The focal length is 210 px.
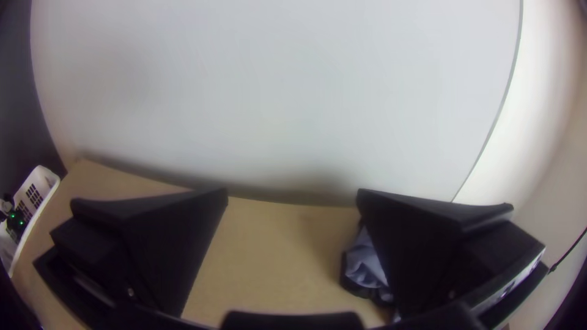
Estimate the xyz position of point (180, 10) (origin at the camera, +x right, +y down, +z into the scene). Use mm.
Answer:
(-266, -304, 367)

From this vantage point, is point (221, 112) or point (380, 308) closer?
point (380, 308)

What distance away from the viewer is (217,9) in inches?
14.64

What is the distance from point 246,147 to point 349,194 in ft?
1.148

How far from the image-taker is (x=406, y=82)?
43.9cm

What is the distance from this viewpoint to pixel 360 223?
0.458 m

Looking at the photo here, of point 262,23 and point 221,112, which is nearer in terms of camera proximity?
point 262,23

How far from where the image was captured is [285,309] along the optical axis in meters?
0.285

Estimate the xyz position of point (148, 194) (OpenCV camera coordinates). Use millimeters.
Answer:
(-404, 150, 466)

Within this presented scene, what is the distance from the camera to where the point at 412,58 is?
1.330 feet

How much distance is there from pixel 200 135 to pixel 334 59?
410 millimetres

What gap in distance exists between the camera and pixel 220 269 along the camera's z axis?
1.118ft

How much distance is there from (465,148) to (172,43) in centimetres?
90.7

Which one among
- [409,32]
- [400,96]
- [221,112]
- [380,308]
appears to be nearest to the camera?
[380,308]

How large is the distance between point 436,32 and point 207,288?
0.734m

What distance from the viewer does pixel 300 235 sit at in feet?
1.413

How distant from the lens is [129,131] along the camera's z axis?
1.850 ft

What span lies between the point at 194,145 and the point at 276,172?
0.838ft

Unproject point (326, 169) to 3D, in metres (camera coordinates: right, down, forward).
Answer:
(0.091, 0.084, 0.592)

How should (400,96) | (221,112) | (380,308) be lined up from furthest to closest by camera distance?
(221,112)
(400,96)
(380,308)

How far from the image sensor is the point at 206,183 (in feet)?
2.153

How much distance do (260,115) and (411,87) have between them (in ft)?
1.250

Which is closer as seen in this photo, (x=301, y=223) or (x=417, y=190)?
(x=301, y=223)
